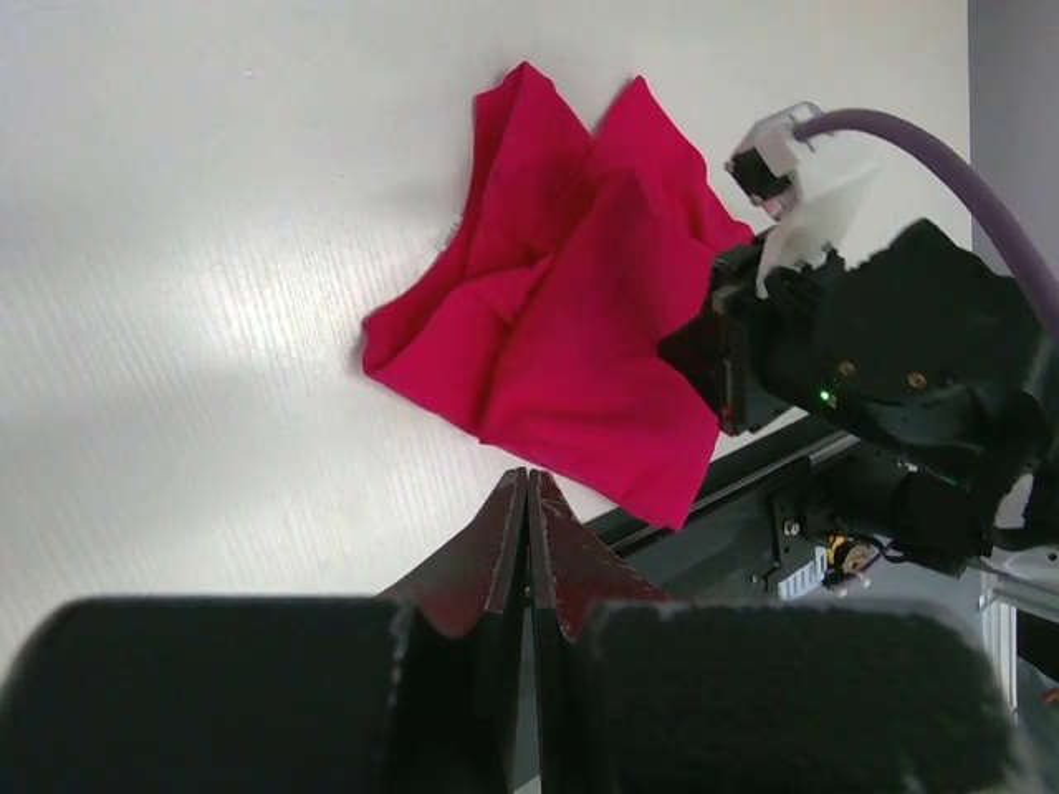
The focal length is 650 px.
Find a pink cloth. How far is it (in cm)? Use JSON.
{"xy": [579, 257], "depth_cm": 39.5}
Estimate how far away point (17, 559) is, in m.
0.293
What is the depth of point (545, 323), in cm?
39.1
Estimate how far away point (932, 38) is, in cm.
59.2
